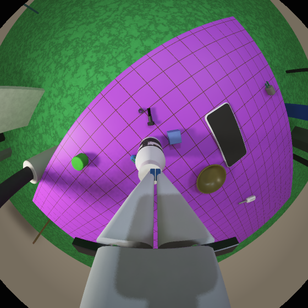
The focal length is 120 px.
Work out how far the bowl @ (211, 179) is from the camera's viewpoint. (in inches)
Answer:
Estimated at 11.8in.
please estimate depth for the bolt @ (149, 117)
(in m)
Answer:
The depth is 0.242m.
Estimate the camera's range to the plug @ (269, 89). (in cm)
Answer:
Estimated at 20.1cm.
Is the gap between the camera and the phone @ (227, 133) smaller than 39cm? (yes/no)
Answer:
Yes.
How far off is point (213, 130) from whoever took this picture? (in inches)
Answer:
The camera is 10.0in from point (213, 130).
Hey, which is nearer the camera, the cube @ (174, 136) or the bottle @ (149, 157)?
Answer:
It's the bottle.
